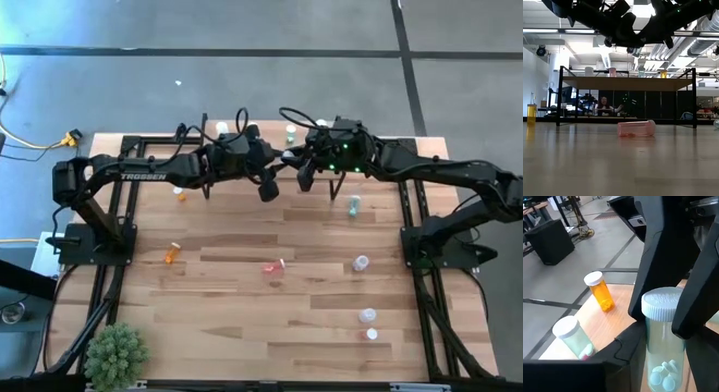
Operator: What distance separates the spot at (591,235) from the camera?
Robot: ~3.97 m
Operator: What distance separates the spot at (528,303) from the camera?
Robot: ~2.50 m
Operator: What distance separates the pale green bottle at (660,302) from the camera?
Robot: ~0.09 m
